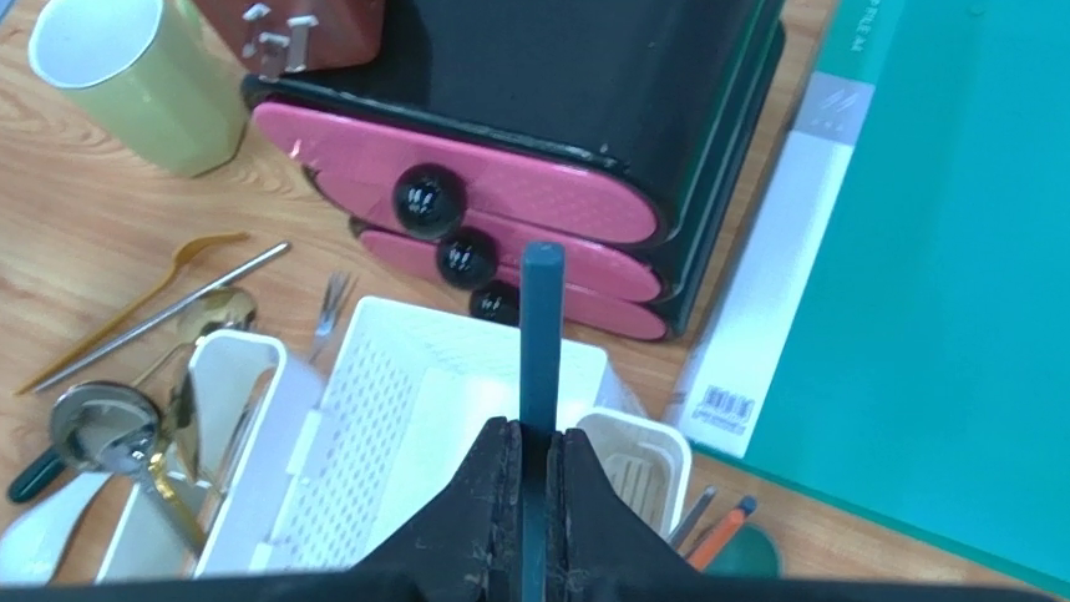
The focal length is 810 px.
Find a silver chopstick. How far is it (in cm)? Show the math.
Location: (148, 324)
Opposite edges: (31, 392), (289, 243)
Size in pixels = √((289 − 31)² + (392 − 243)²) = 298 px
Physical size ≈ 19.1 cm
Depth = focal length × physical size ÷ size in pixels = 810 × 19.1 ÷ 298 = 51.9 cm
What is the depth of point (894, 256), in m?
0.423
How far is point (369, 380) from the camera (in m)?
0.398
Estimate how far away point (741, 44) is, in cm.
33.3
